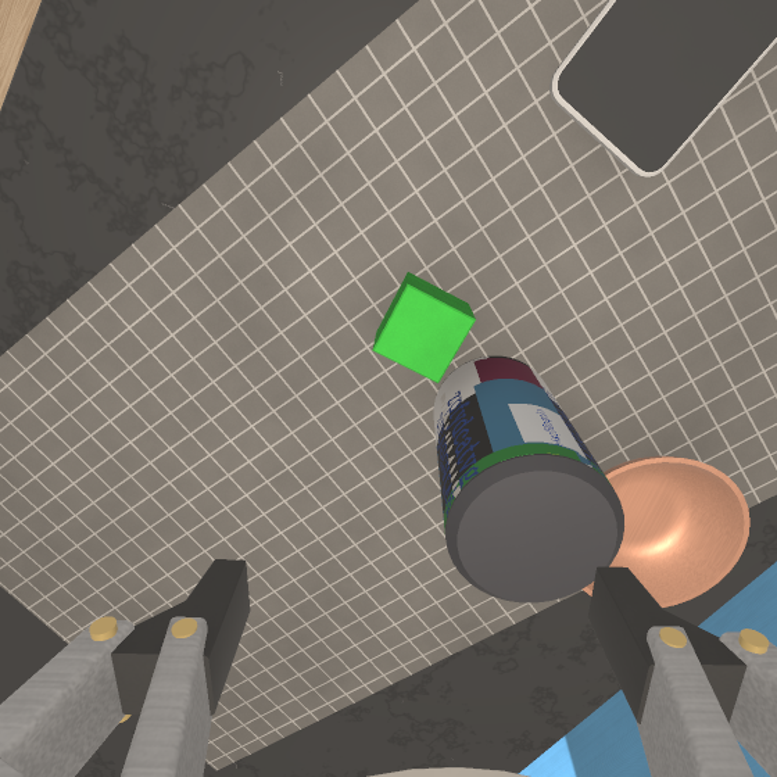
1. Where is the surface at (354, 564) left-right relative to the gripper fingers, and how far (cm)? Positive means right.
-3.1
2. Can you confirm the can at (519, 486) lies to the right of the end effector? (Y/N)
Y.
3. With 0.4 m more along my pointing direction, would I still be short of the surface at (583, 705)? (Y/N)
N.
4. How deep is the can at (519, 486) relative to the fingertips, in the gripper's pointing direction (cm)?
6.6
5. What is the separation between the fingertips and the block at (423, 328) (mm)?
153
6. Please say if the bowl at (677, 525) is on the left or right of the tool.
right
